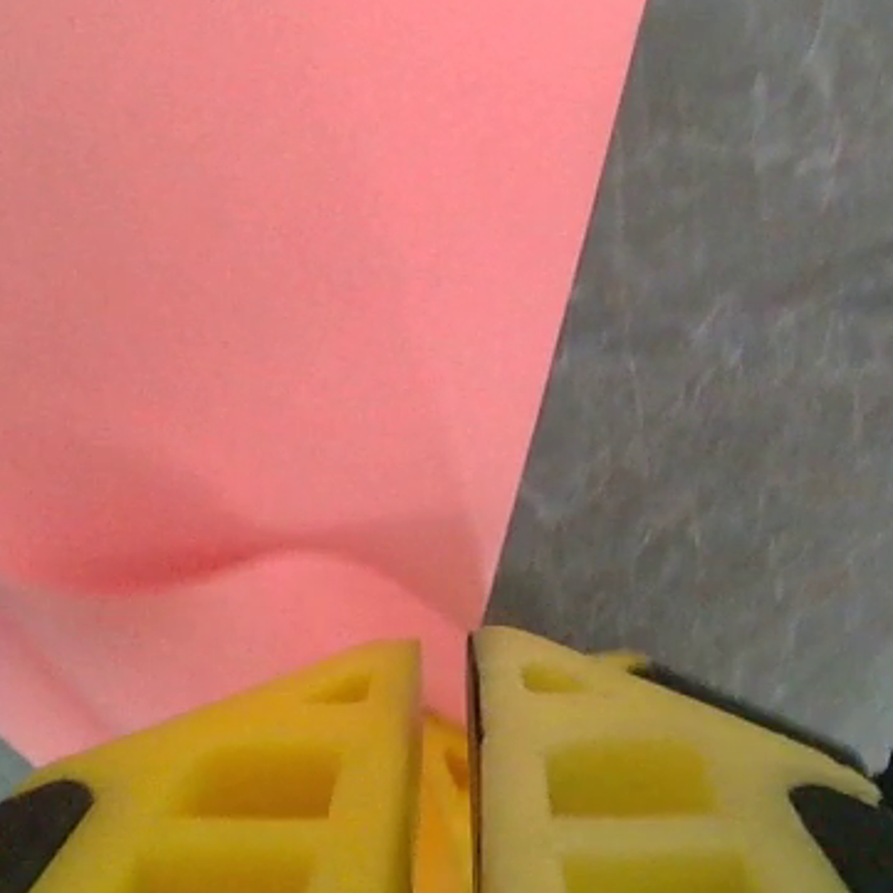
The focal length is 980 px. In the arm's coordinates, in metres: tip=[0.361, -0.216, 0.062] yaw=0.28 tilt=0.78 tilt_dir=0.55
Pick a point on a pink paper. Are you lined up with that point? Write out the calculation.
Pink paper: at (275, 35)
Spot straight below the gripper: (206, 527)
Offset right in the image ≈ 0.015 m
Offset up in the image ≈ 0.061 m
Image right, in the arm's axes = (cos(yaw), sin(yaw)) = (cos(0.28), sin(0.28)) = (0.961, 0.276)
Image up, in the arm's axes = (-sin(yaw), cos(yaw)) = (-0.276, 0.961)
Move = offset right · image right + offset up · image up = 0.015 · (0.961, 0.276) + 0.061 · (-0.276, 0.961) = (-0.002, 0.063) m
New position = tip + move = (0.361, -0.216) + (-0.002, 0.063) = (0.359, -0.153) m
Distance to move = √((-0.002)² + 0.063²) = 0.063 m
Lined up (within 0.02 m)? 0.063 ≥ 0.02, so no
